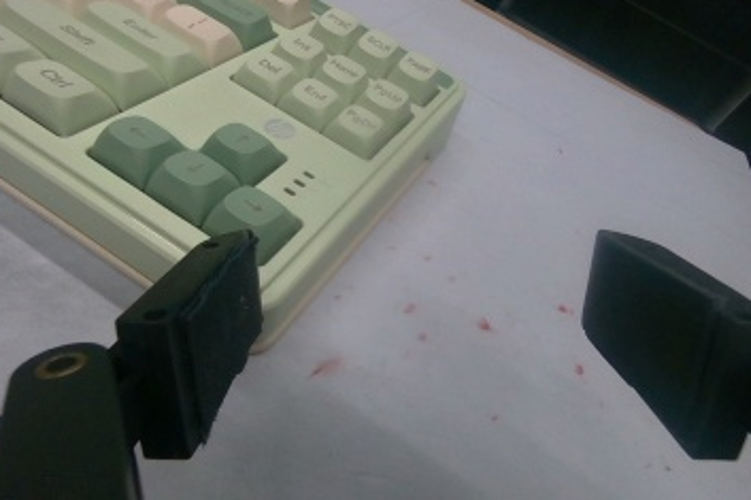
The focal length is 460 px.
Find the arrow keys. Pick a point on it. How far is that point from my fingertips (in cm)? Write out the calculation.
Where the fingertips would meet: pixel (422, 271), depth ≈ 11.2 cm
Arrow keys: pixel (192, 175), depth ≈ 11.9 cm
Ahead = object depth − fingertip depth = 11.9 − 11.2 = 0.7 cm
Right of the fingertips ≈ -5.9 cm
Down from the fingertips ≈ -2.4 cm
Distance = √(ahead² + right² + down²) = √(0.7² + (-5.9)² + (-2.4)²) = 6.4 cm
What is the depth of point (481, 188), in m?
0.217
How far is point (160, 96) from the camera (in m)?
0.144
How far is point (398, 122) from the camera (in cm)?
16.8
